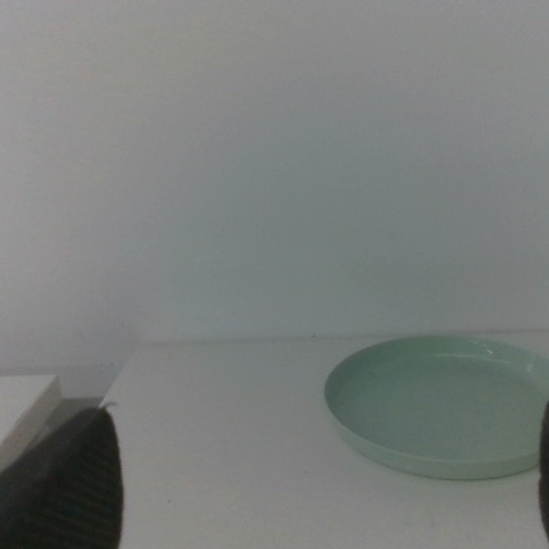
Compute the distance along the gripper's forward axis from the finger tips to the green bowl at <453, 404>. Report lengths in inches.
About 13.5 inches
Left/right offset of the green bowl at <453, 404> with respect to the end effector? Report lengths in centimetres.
Right 10.5 centimetres
